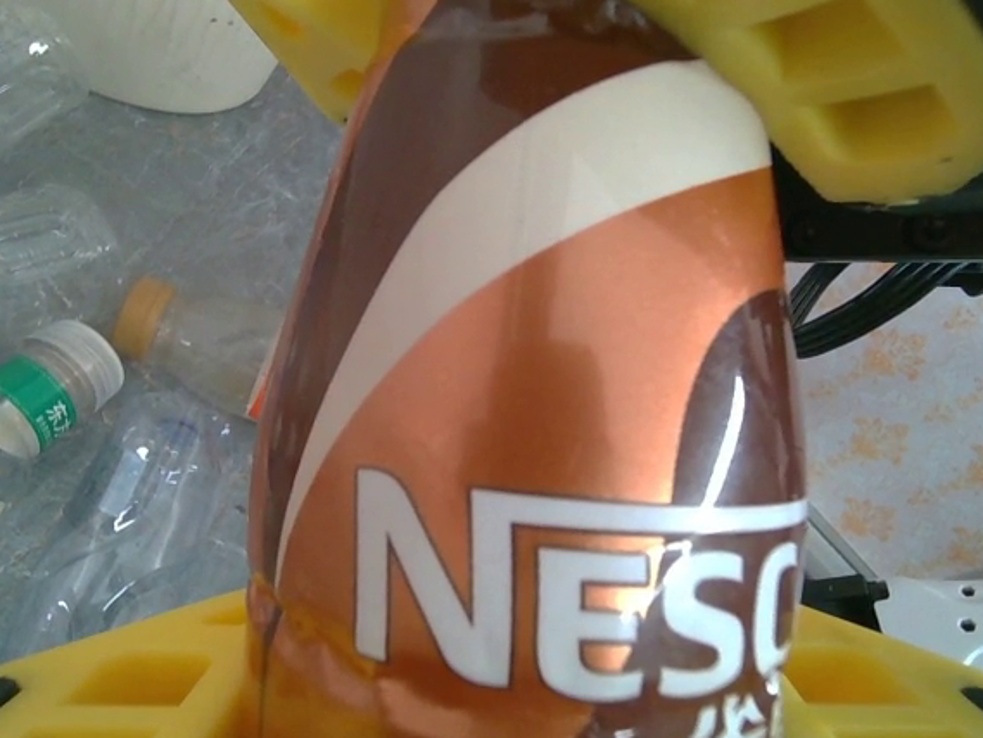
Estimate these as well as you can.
The green-and-white label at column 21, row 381's position minus the fingertip position, in camera axes x right, y down, z forward, units of m: what is it?
Answer: -0.175, -0.026, 0.166
Please report the offset of the brown bottle from the fingertips as a signed x, y, z triple in m along the camera axes x right, y down, z forward.
Answer: 0.003, -0.022, -0.043
